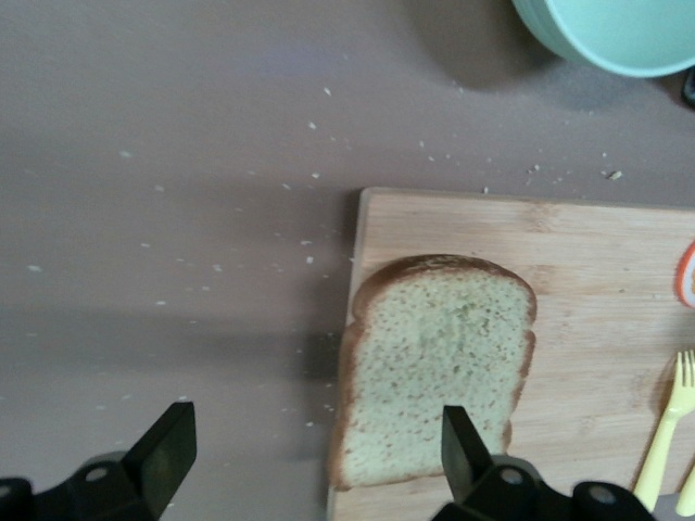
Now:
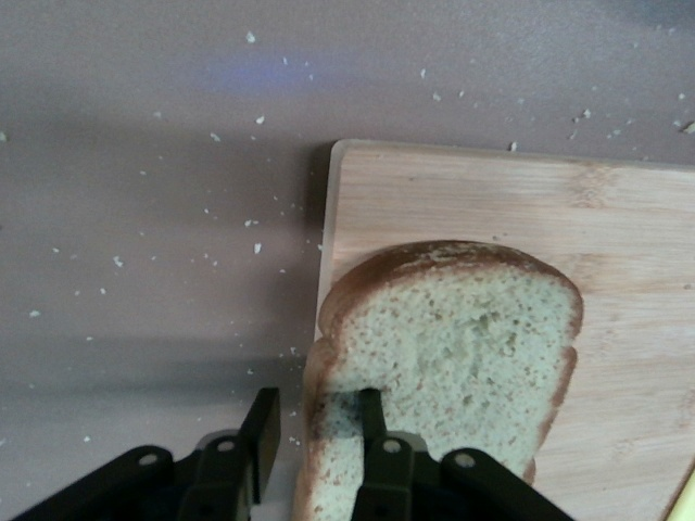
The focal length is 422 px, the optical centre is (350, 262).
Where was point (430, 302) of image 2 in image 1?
[427, 294]
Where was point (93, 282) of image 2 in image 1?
[202, 282]
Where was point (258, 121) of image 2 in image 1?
[314, 176]
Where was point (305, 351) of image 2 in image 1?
[340, 333]
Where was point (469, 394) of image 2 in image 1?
[458, 364]
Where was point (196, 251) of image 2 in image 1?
[268, 261]
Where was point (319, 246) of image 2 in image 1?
[351, 259]
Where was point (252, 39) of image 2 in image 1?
[312, 126]
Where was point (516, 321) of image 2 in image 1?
[488, 310]
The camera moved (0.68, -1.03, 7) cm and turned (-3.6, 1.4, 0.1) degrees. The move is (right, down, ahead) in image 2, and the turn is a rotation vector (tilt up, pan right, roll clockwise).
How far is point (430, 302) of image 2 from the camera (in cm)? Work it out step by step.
Same point in image 1: (427, 294)
Lens distortion: small
Without the rotation = (427, 294) rotated by (3.6, -1.4, -0.1) degrees = (416, 267)
Disparity in y = 267 - 302 = -35 px
Pixels from centre = 267 - 262 = 5 px
Depth = (focal length * move down - pixels from centre * move ahead) / disparity = (422 * (-1.03) - 5 * 7) / (-35) = (-434.66 - 35) / (-35) = -469.66 / (-35) = 13.4 cm
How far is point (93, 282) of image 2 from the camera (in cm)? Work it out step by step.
Same point in image 1: (202, 282)
Lens distortion: small
Without the rotation = (202, 282) rotated by (3.6, -1.4, -0.1) degrees = (190, 256)
Disparity in x = 190 - 93 = 97 px
Pixels from centre = 190 - 350 = -160 px
Depth = (focal length * move right - pixels from centre * move ahead) / disparity = (422 * 0.68 - (-160) * 7) / 97 = (286.96 - (-1120)) / 97 = 1406.96 / 97 = 14.5 cm
